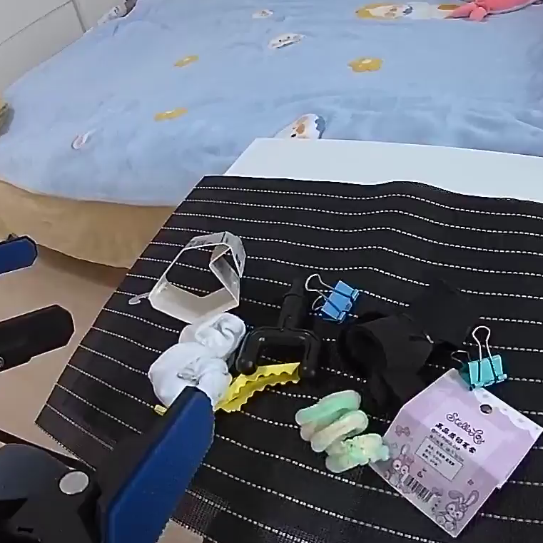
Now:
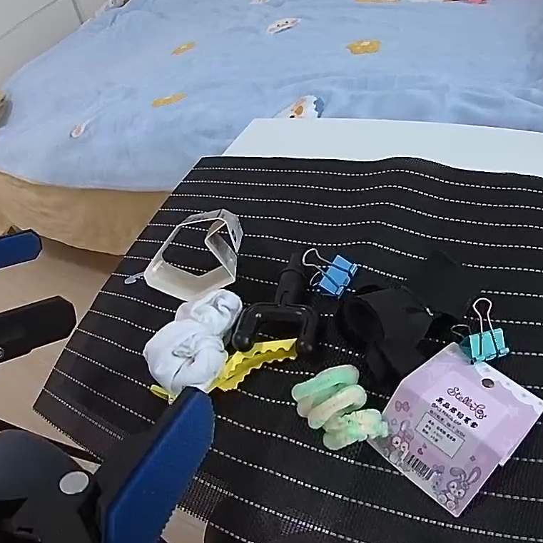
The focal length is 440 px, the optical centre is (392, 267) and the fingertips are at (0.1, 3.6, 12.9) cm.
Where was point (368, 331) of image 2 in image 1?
[370, 357]
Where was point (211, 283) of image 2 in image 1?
[215, 306]
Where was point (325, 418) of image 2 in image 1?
[328, 442]
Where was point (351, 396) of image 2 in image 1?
[353, 421]
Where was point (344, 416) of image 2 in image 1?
[347, 440]
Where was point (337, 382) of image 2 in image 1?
[340, 407]
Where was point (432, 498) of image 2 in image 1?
[431, 519]
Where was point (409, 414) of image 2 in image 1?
[410, 439]
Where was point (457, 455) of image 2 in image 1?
[456, 479]
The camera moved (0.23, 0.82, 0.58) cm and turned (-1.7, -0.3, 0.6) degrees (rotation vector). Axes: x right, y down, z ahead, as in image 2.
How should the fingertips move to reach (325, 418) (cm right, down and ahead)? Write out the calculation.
Same point in image 1: (328, 442)
Lens distortion: too large to triangulate
Depth by eye ≈ 19.8 cm
Right of the camera ≈ -3.2 cm
Down from the camera ≈ 7.1 cm
From the fingertips = (right, down, depth) - fingertips = (-3.2, 7.1, 19.8) - (0.1, 3.6, 12.9) = (-3.3, 3.5, 6.9) cm
Would the fingertips close on that exact spot? no
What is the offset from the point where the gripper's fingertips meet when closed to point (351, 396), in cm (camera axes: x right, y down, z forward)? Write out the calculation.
Same point in image 1: (353, 421)
Lens distortion: too large to triangulate
Depth by eye ≈ 20.2 cm
Right of the camera ≈ -2.0 cm
Down from the camera ≈ 6.1 cm
From the fingertips = (right, down, depth) - fingertips = (-2.0, 6.1, 20.2) - (0.1, 3.6, 12.9) = (-2.1, 2.5, 7.3) cm
Would the fingertips close on that exact spot? no
